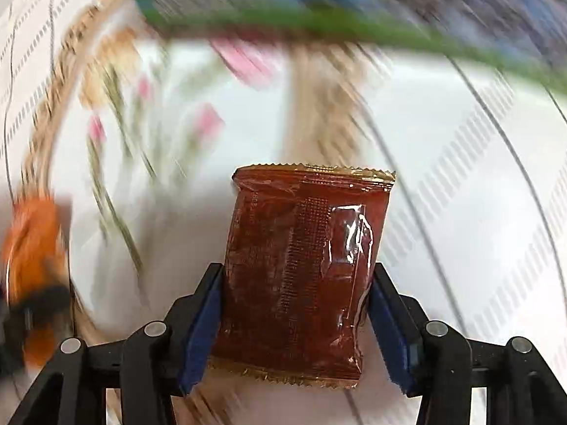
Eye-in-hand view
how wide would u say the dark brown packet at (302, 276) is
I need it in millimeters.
About 47mm
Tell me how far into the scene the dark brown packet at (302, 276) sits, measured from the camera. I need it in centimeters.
About 9.1cm
